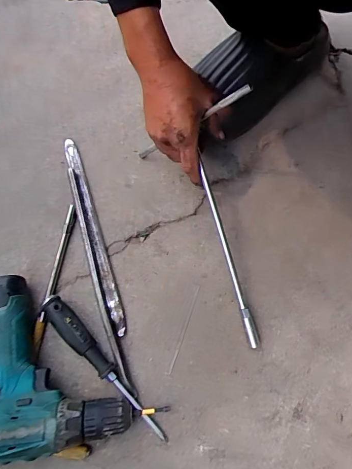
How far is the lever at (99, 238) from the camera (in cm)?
48.1
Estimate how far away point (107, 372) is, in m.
0.40
